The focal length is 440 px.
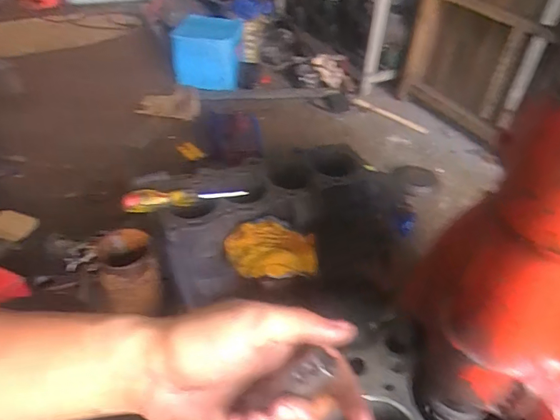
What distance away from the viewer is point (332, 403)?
25.2 cm

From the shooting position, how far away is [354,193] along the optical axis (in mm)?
825

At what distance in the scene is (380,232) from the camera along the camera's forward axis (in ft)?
2.989

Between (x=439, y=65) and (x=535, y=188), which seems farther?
(x=439, y=65)

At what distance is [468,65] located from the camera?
1384 mm

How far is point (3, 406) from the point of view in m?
0.270

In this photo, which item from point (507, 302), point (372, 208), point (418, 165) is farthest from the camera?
point (418, 165)

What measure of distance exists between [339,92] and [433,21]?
38.3 centimetres

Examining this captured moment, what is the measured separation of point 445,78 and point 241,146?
2.574 feet

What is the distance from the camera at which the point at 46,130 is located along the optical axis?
5.253ft

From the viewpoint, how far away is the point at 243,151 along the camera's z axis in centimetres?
107.6

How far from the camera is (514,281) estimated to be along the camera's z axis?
0.988ft

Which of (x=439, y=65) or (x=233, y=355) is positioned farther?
(x=439, y=65)

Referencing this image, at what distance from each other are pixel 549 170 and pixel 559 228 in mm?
37

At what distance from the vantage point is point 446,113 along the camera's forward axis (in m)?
1.377

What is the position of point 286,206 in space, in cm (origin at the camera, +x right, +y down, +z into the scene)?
(1.1, -0.6, 76.8)

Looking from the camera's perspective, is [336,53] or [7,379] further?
[336,53]

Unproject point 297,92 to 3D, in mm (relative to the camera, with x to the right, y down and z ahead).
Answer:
(63, -418, 1559)

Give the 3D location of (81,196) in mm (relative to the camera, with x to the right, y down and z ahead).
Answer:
(-523, -37, 1170)

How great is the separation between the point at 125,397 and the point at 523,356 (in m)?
0.294

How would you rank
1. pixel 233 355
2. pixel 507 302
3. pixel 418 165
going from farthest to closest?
pixel 418 165 > pixel 507 302 > pixel 233 355

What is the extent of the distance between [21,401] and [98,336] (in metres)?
0.061

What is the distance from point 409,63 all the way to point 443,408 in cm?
126.4
